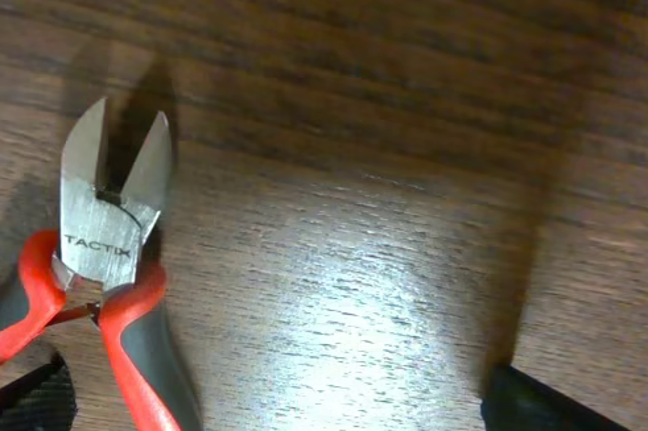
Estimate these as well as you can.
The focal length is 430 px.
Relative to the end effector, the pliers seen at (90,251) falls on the left.
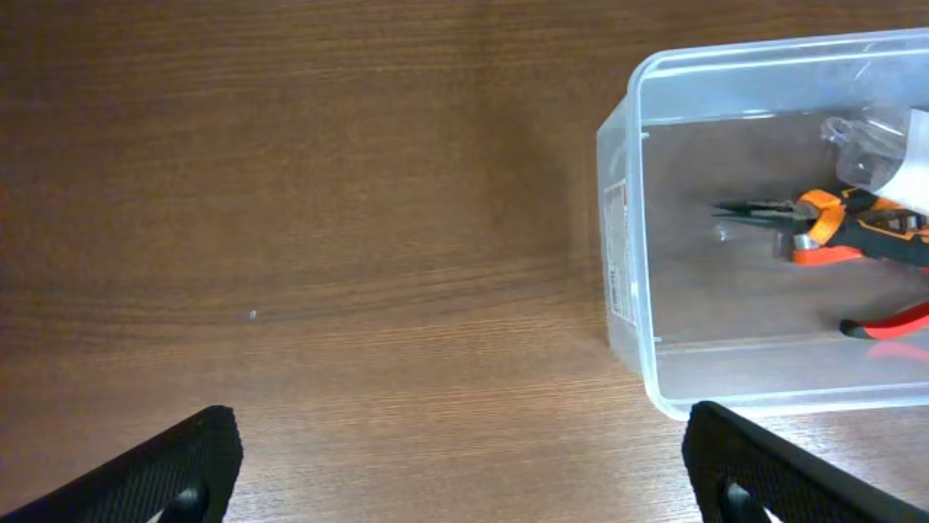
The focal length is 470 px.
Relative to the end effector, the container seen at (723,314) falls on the right.
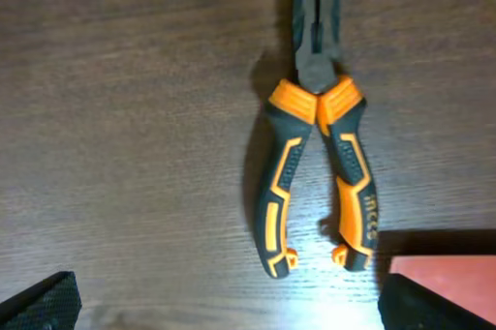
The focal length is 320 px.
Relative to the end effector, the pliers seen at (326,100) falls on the right.
